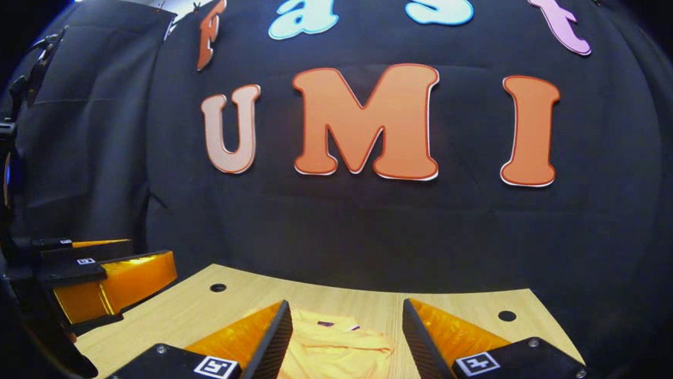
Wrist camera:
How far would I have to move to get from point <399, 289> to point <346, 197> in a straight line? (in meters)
~0.33 m.
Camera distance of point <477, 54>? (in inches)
~17 in.
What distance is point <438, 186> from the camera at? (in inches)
~21 in.
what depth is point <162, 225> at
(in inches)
~30 in.
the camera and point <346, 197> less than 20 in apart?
No.
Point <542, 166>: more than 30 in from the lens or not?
No.
